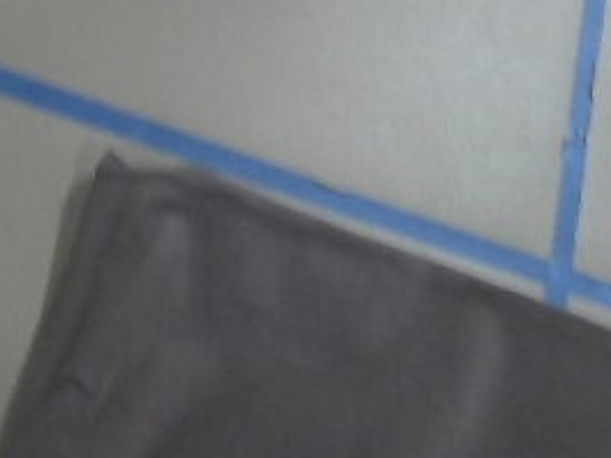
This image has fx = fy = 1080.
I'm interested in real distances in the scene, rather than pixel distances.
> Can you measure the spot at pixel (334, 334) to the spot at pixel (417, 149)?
8 centimetres
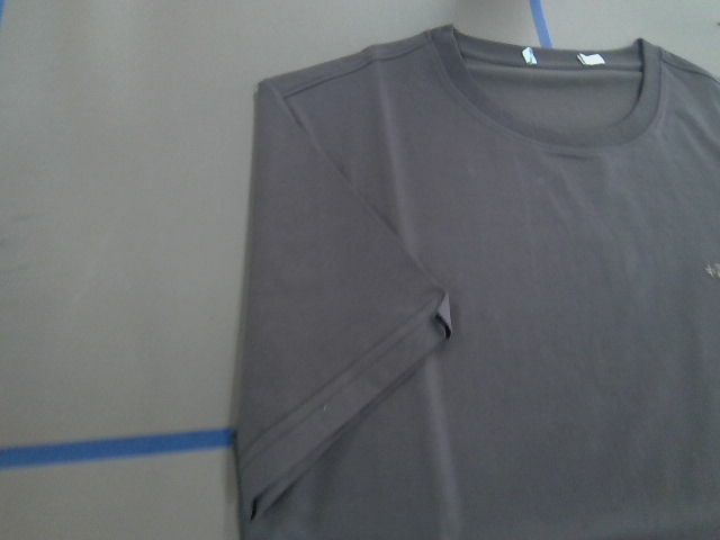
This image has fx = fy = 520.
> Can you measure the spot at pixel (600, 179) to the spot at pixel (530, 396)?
17 centimetres
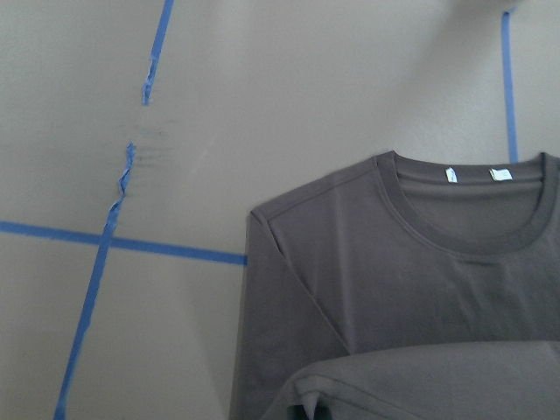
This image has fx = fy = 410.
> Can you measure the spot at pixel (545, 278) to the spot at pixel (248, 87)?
36 centimetres
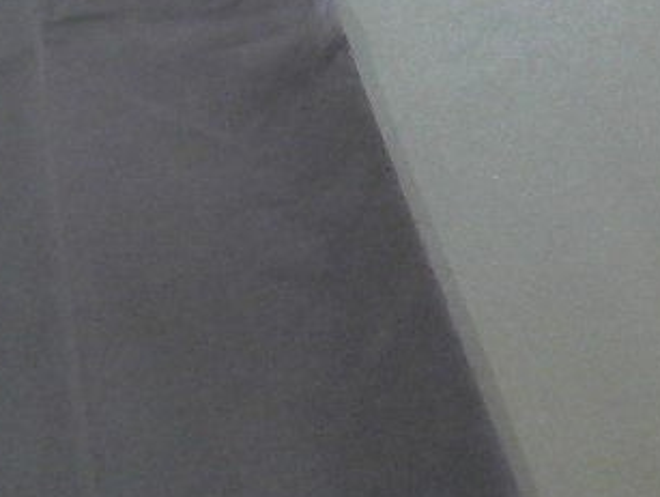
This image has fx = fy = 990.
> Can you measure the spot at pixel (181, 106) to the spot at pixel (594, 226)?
14 centimetres
